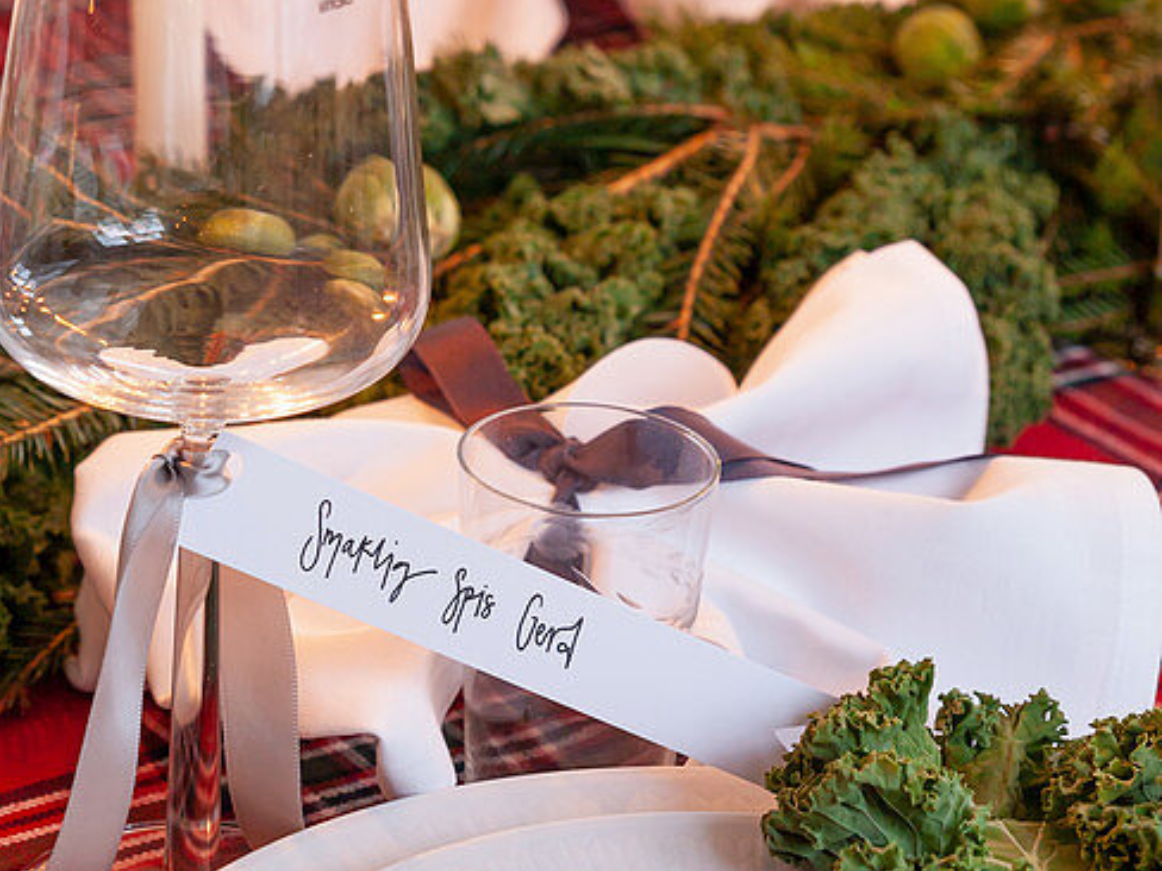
The picture puts pixel (x=84, y=322) at a depth of 742 mm.
The picture puts the gray satin ribbon located at (x=122, y=719) at a depth of 767 mm.
The picture puts the handwritten place card located at (x=491, y=610) at a depth of 769 mm.
The picture puts the wine glass located at (x=205, y=179) at a depth of 736 mm.
The picture puts pixel (x=782, y=455) at a depth of 912 mm.
The picture puts pixel (x=744, y=707) at a depth of 786 mm.
The distance from the camera to pixel (x=515, y=272) is 957 mm.
